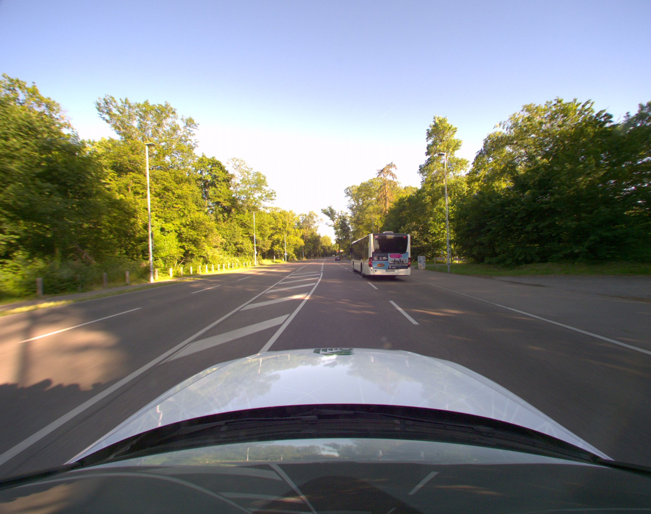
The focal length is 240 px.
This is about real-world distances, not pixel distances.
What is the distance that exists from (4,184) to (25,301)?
5.03 meters

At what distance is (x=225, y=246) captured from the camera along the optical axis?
43.0 meters

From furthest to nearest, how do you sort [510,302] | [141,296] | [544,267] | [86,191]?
[544,267] > [86,191] > [141,296] > [510,302]

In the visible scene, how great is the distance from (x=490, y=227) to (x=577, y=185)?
238 inches

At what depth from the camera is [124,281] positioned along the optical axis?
16.9m

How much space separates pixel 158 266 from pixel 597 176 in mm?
31539

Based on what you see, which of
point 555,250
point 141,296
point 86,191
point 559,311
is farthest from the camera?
point 555,250

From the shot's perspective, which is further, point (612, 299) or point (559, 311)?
point (612, 299)

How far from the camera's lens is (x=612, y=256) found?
14226 millimetres

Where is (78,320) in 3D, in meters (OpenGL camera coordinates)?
(-6.05, -1.55, -5.85)

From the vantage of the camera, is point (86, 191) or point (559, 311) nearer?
point (559, 311)

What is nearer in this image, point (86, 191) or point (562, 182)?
point (86, 191)

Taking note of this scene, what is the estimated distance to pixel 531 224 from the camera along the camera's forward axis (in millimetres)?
17467

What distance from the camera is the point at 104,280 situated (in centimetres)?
1469

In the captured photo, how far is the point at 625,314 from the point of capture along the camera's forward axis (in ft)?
19.8

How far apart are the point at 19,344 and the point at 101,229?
74.7 feet

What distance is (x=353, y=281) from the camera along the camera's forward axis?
46.9ft

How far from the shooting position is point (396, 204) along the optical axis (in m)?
56.4

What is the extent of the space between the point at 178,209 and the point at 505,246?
32.8 metres

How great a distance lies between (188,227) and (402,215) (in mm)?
43111

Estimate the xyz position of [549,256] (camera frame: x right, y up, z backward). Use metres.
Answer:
(16.18, -0.04, -17.96)

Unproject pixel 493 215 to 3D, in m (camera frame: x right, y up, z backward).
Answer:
(15.01, 3.64, -22.35)

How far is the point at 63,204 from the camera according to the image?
14.7 meters
